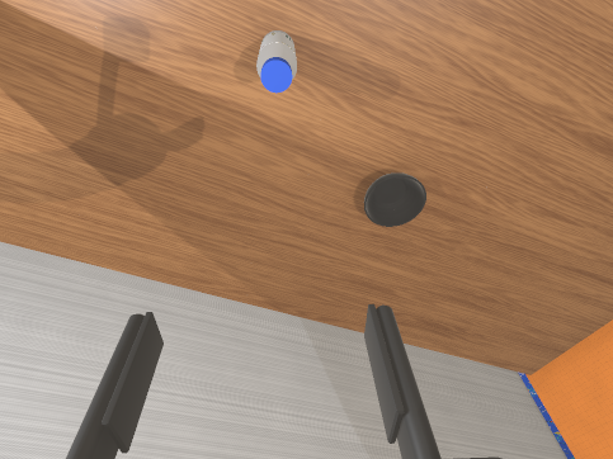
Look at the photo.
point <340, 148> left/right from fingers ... Right by 9.0 centimetres.
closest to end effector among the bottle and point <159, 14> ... The bottle.
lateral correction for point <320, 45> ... Right.
